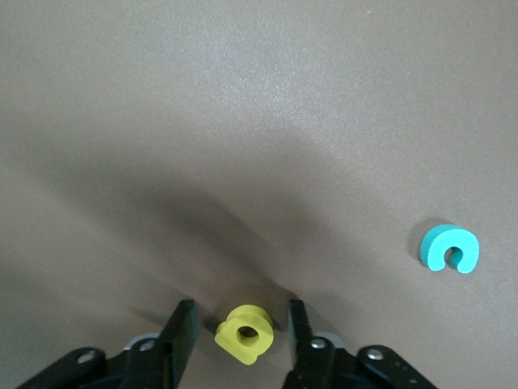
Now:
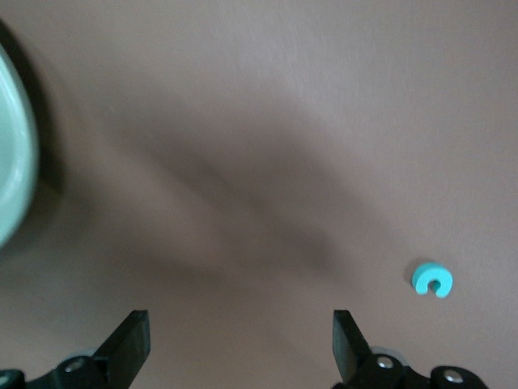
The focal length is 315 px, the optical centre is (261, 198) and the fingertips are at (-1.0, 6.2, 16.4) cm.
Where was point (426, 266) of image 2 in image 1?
[438, 229]
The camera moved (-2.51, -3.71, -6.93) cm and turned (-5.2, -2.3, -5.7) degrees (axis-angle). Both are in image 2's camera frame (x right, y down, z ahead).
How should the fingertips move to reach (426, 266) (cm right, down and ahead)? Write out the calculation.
In image 1: (438, 229)
Lens distortion: small
Corrected for the turn = (438, 229) rotated by (5.2, 2.3, 5.7) degrees = (451, 219)
Shift in y = 219 - 266 = -47 px
Pixels from centre = 219 - 198 = 21 px
Depth = (focal length * move down - pixels from centre * move ahead) / shift = (315 * (-3.71) - 21 * (-6.93)) / (-47) = (-1168.65 - (-145.53)) / (-47) = -1023.12 / (-47) = 21.8 cm
Right of the camera ≈ 11.6 cm
Down from the camera ≈ 4.8 cm
From the fingertips = (right, down, depth) - fingertips = (11.6, 4.8, 21.8) - (-1.0, 6.2, 16.4) = (12.6, -1.4, 5.4) cm
If I closed now, would that point be between the fingertips? no
